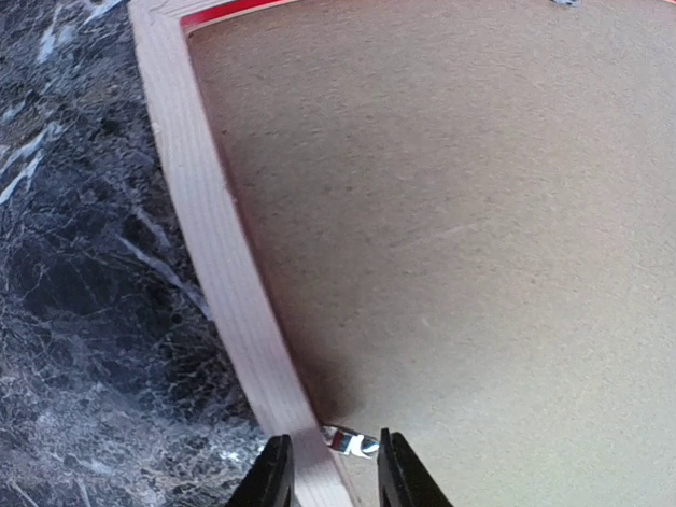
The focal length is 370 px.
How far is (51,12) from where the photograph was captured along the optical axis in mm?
95

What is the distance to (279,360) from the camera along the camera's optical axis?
0.345ft

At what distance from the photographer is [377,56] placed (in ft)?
0.353

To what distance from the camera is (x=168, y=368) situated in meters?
0.111

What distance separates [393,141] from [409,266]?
3.9 centimetres

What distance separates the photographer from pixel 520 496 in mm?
122

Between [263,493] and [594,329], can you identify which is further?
[594,329]

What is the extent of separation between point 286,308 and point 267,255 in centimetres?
1.7

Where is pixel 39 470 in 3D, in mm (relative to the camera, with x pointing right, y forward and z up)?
(-127, 102, -94)

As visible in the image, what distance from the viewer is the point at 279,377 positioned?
0.105 m

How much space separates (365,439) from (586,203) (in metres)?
0.118

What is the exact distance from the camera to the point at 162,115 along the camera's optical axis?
0.327 feet

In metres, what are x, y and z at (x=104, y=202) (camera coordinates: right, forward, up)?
(-0.077, 0.105, 0.017)

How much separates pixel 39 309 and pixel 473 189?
157 millimetres

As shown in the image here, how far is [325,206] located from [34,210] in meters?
0.105

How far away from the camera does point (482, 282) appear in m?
0.114

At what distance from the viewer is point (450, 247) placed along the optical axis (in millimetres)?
113

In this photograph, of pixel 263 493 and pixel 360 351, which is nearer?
pixel 263 493

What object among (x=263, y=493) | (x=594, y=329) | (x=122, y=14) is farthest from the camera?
(x=594, y=329)

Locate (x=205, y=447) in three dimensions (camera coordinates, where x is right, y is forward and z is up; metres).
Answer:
(-0.047, 0.113, -0.069)

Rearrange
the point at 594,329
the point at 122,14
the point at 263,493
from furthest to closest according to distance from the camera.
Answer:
the point at 594,329
the point at 122,14
the point at 263,493
